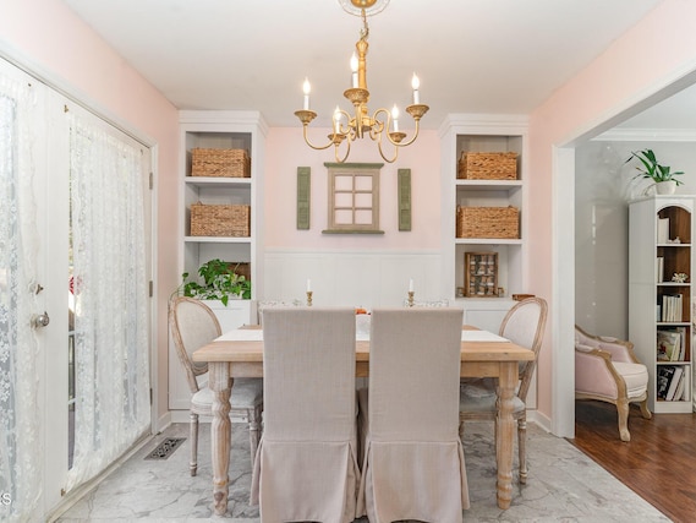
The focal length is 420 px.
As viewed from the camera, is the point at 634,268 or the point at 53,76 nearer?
the point at 53,76

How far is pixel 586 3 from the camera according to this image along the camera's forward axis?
2020mm

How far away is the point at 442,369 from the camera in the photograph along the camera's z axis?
186 centimetres

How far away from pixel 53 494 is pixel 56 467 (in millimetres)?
118

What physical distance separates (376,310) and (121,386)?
1793mm

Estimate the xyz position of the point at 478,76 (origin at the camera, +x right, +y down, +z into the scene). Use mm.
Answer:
(887, -1250, 2827)

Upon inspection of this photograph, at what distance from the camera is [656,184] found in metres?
3.55

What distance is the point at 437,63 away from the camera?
104 inches

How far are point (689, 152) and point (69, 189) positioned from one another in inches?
197

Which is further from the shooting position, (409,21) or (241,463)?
(241,463)

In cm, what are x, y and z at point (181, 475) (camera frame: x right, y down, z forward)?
(-97, 125, 250)

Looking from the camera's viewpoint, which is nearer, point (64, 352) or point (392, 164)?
point (64, 352)

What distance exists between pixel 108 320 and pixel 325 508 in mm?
1616

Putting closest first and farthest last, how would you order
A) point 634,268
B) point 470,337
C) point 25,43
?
1. point 25,43
2. point 470,337
3. point 634,268

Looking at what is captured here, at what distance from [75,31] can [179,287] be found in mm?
1869

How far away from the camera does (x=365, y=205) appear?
3921 millimetres

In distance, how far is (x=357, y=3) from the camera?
1848 mm

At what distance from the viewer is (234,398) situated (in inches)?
92.5

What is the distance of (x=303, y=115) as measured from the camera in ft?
5.87

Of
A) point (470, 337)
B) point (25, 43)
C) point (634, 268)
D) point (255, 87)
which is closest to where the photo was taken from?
point (25, 43)

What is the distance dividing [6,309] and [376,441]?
65.2 inches

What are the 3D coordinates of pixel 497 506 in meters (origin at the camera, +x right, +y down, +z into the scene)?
(0.76, 1.24, 2.12)

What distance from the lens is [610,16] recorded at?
2125 mm
